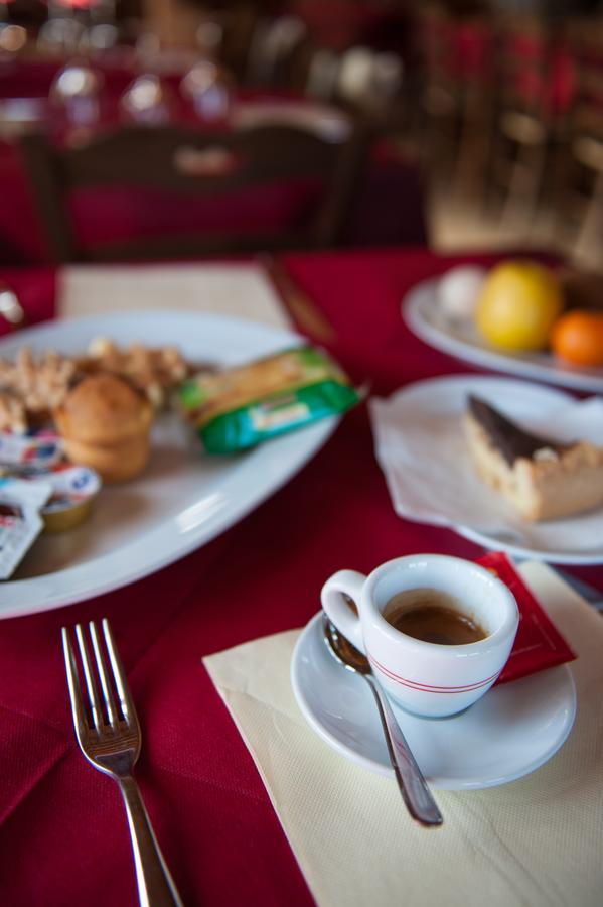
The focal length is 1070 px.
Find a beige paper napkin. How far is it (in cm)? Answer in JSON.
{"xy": [171, 289], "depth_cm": 94.8}
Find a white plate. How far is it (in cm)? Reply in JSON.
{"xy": [442, 741], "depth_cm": 45.0}
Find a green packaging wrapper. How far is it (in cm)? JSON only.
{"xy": [265, 399], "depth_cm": 66.6}
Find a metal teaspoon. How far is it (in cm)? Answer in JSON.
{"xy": [392, 732], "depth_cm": 44.0}
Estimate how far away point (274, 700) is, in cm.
48.2
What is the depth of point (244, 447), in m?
0.66
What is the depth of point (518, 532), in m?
0.58
